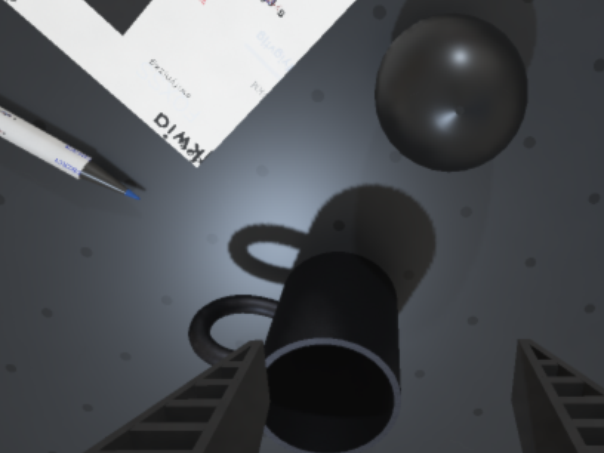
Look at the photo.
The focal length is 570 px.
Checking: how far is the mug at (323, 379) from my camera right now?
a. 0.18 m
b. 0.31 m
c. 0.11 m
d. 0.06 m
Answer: b. 0.31 m
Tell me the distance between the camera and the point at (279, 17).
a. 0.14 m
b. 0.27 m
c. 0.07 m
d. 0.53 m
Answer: b. 0.27 m
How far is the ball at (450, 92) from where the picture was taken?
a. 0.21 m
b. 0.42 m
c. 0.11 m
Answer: a. 0.21 m
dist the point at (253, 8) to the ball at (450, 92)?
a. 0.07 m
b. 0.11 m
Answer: b. 0.11 m
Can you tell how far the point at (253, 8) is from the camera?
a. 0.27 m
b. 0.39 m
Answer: a. 0.27 m
